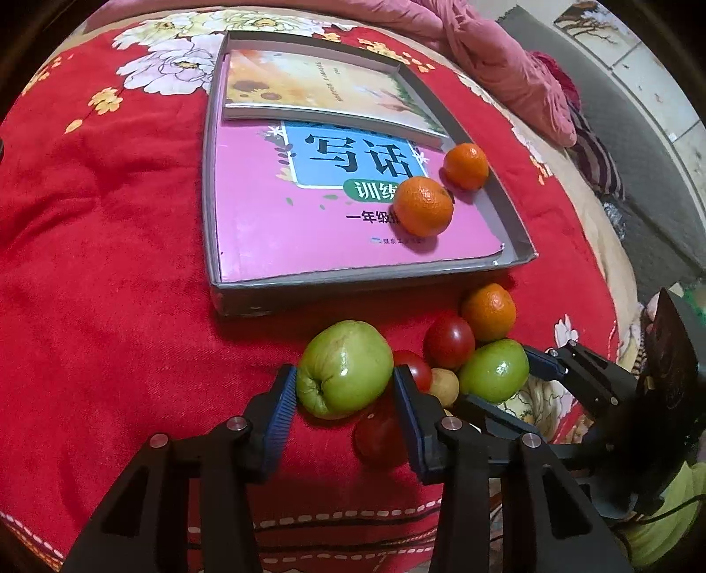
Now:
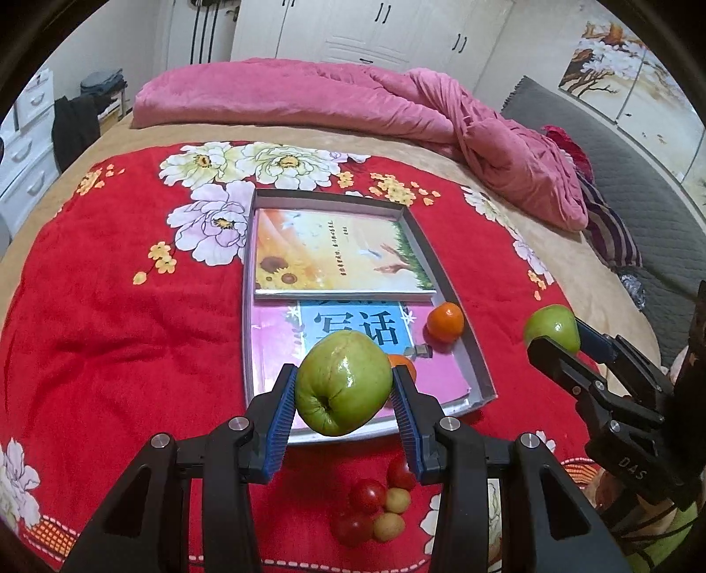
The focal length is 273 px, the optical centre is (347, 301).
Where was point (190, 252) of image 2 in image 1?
[141, 88]
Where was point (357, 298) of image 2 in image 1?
[359, 125]
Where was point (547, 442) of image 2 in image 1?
[572, 331]
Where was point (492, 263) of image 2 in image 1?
[495, 136]
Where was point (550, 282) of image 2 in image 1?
[549, 174]
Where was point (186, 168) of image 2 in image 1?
[145, 33]
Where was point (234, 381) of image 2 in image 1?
[186, 213]
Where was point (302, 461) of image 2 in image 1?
[302, 335]
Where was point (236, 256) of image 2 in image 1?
[200, 88]
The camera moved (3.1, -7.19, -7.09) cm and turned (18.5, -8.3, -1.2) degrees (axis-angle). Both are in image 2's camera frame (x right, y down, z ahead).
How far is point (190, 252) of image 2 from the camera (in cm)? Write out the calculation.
Match in image 1: (141, 88)
Lens distortion: too large to triangulate
Estimated depth ≈ 26.0 cm
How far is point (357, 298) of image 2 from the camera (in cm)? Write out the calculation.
Match in image 1: (359, 125)
Lens distortion: too large to triangulate
Estimated depth ≈ 29.0 cm
